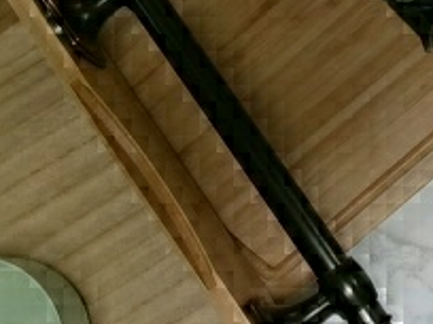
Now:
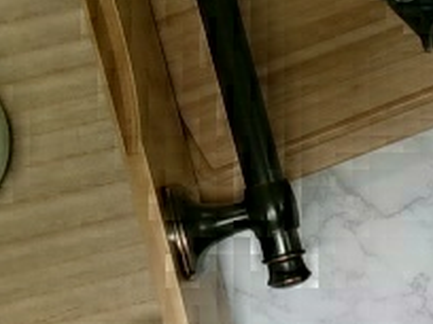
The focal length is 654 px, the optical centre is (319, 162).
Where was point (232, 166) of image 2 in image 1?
[289, 259]
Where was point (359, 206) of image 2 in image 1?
[416, 252]
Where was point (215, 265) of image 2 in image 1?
out of view
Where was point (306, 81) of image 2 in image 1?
[328, 159]
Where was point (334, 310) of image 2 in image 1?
out of view
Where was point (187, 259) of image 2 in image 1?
out of view
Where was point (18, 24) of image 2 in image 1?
[56, 201]
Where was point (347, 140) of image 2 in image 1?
[384, 198]
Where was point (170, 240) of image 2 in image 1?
out of view
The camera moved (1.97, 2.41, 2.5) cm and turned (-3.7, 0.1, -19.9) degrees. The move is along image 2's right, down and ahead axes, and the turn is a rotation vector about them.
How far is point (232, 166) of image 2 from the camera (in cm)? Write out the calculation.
In image 1: (289, 259)
Lens distortion: small
Corrected for the turn = (289, 259) rotated by (3.7, -0.1, 19.9) degrees = (264, 201)
Shift in y = 201 - 166 = 35 px
Pixels from centre = 201 - 162 = 39 px
Depth = (focal length × move down - pixels from centre × move ahead) / shift = (654 × 2.41 - 39 × 2.5) / 35 = (1576.14 - 97.5) / 35 = 1478.64 / 35 = 42.2 cm
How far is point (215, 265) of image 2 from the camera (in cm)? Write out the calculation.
In image 1: out of view, so can't triangulate
Depth ≈ 39.9 cm
